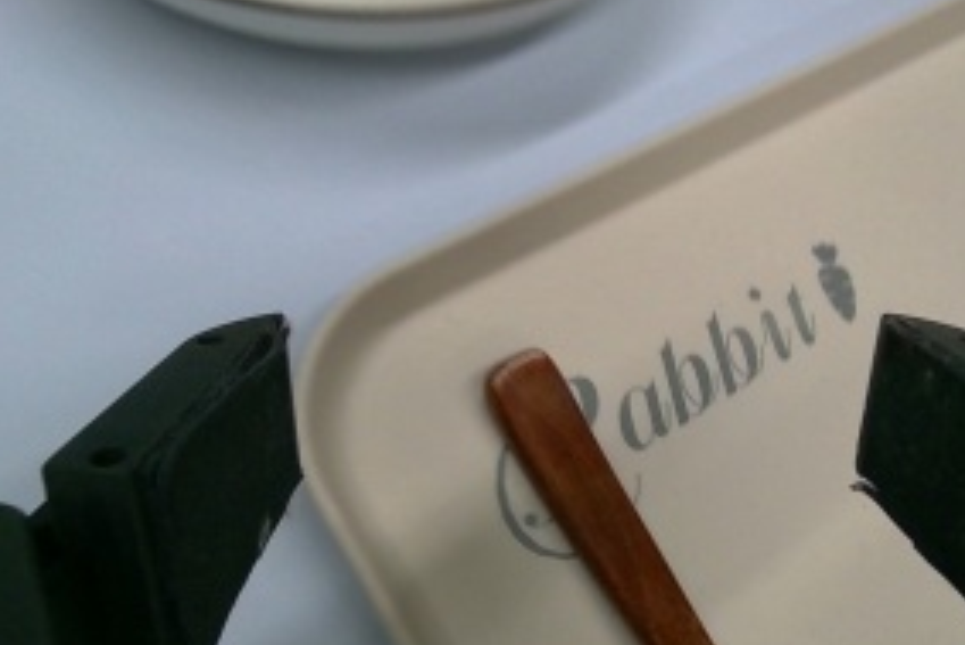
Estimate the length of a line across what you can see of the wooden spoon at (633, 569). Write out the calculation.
Actual size ≈ 1.3 cm
Edge pixels: (601, 588), (660, 554)
Size in pixels = √((660 − 601)² + (588 − 554)²) = 68 px
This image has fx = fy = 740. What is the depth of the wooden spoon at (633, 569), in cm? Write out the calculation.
Distance from the camera = focal length × actual size ÷ size in pixels = 740 × 1.3 ÷ 68 = 14.1 cm
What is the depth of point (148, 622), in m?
0.069
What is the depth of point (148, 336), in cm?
15.0
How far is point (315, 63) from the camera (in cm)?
18.1
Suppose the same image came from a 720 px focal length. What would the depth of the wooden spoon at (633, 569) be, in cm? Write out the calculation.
Distance from the camera = focal length × actual size ÷ size in pixels = 720 × 1.3 ÷ 68 = 13.8 cm
